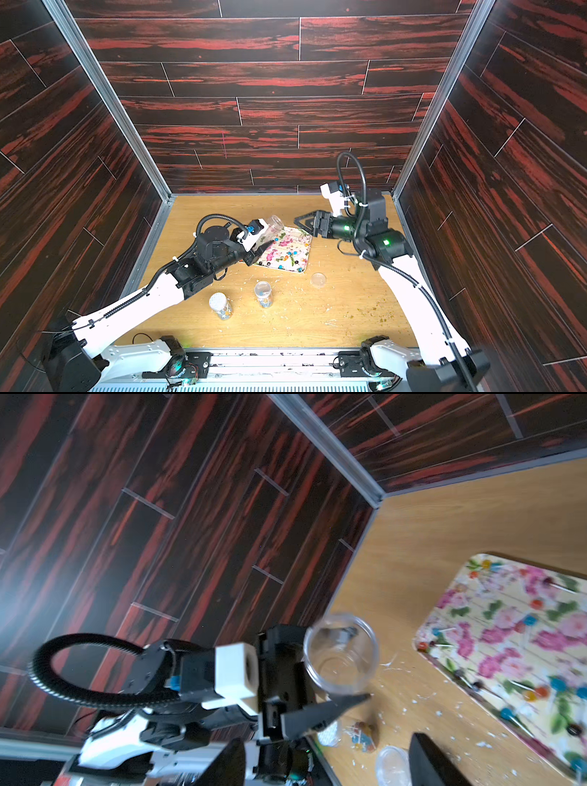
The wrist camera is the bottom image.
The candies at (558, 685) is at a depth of 315mm.
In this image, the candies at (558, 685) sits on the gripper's right.
